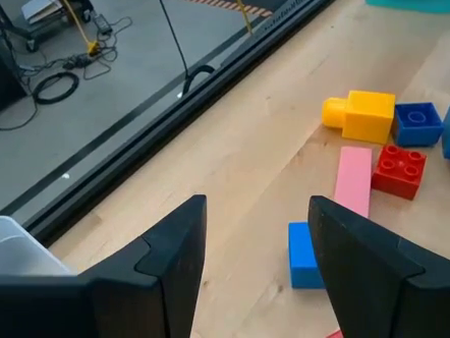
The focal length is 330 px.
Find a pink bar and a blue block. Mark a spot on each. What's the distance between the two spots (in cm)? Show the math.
Pink bar: pixel (353, 179), depth ~ 24.7 cm
Blue block: pixel (303, 257), depth ~ 19.6 cm
Gap in the image plane ~ 6.5 cm
Depth gap = 24.7 - 19.6 = 5.1 cm
Total distance = sqrt(gap in the image plane**2 + depth gap**2) = sqrt(6.5**2 + 5.1**2) = 8.3 cm
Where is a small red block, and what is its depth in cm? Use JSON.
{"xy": [398, 170], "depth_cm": 24.4}
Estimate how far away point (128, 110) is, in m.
1.788
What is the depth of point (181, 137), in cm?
32.9
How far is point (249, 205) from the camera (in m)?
0.264
